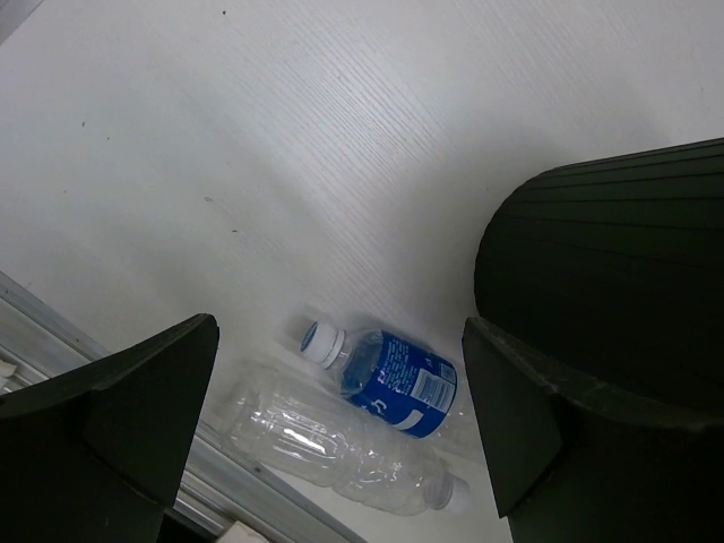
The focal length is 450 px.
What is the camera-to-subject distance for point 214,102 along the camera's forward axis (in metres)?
0.309

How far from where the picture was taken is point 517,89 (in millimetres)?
348

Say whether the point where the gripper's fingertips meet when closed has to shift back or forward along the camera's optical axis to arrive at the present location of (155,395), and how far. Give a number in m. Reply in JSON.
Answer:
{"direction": "back", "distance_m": 0.042}

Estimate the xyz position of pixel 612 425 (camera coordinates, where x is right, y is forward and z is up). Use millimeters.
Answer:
(37, 62, -21)

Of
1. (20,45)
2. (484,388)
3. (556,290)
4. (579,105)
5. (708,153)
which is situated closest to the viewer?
(484,388)

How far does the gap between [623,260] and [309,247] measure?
0.209m

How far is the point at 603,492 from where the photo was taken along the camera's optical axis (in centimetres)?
6.5

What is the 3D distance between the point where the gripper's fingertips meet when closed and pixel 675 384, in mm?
136

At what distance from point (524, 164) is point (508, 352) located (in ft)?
0.966

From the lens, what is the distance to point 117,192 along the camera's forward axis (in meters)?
0.308

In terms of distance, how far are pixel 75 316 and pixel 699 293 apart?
366 mm

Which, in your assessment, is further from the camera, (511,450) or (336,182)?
(336,182)

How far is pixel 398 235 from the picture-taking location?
35.2 cm

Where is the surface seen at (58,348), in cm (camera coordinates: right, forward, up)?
(-21.5, 32.0, -5.3)

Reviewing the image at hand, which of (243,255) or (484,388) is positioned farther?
(243,255)

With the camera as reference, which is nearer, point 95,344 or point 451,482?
point 95,344

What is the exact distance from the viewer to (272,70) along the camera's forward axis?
12.26 inches

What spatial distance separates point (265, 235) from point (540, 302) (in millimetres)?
196

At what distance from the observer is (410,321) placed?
368 mm

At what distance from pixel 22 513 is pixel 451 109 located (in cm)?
34.3

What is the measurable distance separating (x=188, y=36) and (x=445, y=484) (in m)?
0.385

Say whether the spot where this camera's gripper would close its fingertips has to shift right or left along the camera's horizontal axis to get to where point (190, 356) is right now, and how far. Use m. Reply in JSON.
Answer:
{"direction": "left", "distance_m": 0.042}

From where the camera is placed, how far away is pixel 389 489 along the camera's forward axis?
1.091 ft

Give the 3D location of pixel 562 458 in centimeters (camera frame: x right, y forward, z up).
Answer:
(3.7, 7.7, -3.2)

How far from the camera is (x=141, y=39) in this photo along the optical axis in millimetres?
293

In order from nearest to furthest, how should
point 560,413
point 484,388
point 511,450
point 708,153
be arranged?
1. point 560,413
2. point 511,450
3. point 484,388
4. point 708,153

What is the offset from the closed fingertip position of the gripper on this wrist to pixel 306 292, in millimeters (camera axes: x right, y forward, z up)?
(-32, 197, 4)
